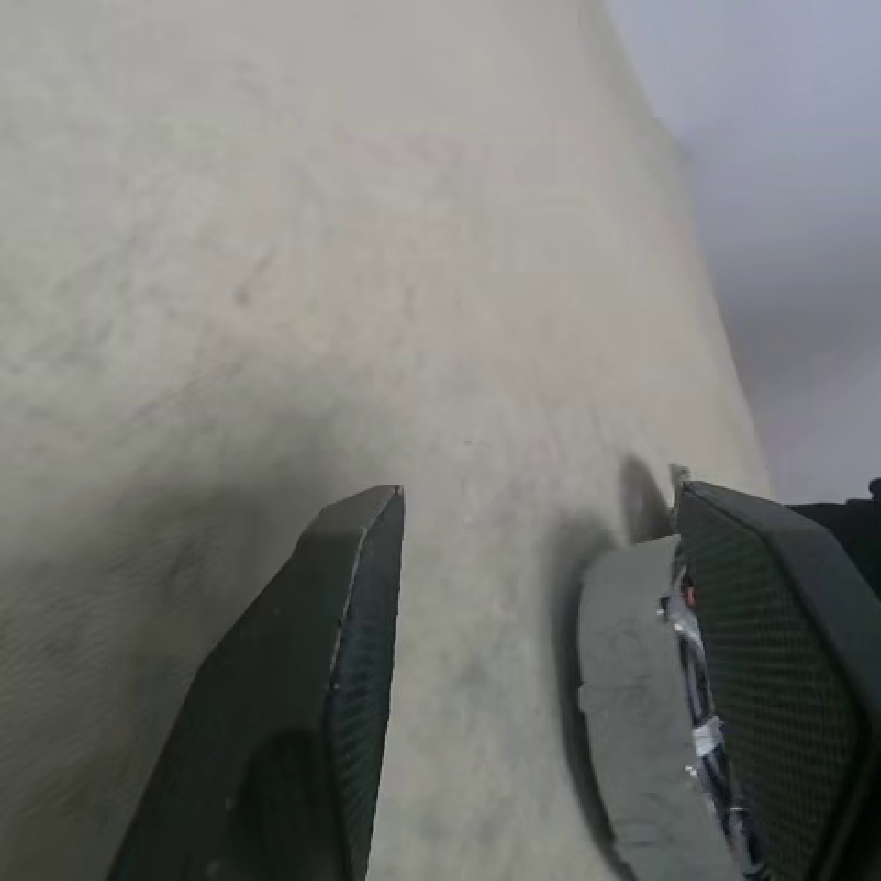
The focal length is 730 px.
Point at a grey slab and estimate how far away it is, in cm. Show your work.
Position in the image: (635, 714)
Endpoints: (586, 730), (689, 711)
Size in the image = sqrt((689 - 586)^2 + (730 - 711)^2) = 105 px
Real size ≈ 2.4 cm
Depth = focal length * real size / size in the image = 730 * 2.4 / 105 = 16.7 cm
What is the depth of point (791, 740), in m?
0.07
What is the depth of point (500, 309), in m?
0.21
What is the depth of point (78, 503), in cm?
8.3
